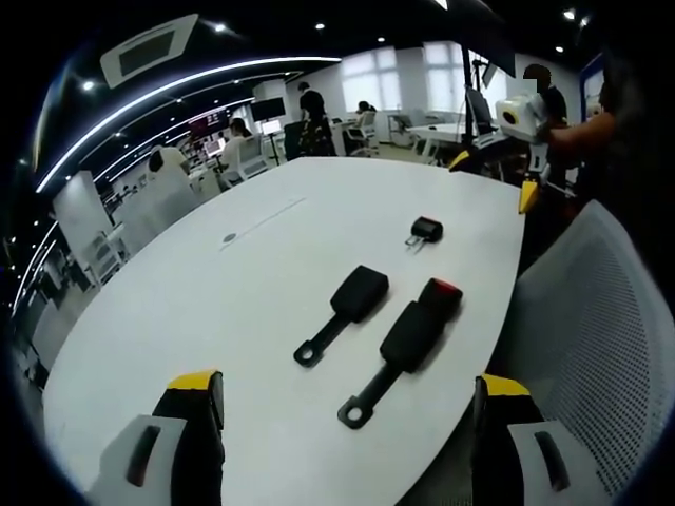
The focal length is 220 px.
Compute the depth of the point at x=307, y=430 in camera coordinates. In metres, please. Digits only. 0.185
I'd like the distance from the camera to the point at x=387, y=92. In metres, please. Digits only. 3.350
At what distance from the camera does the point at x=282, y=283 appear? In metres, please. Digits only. 0.364
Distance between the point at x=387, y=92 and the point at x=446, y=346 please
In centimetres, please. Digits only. 480.2
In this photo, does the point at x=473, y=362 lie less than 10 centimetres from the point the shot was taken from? no
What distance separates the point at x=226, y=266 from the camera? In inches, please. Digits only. 17.2
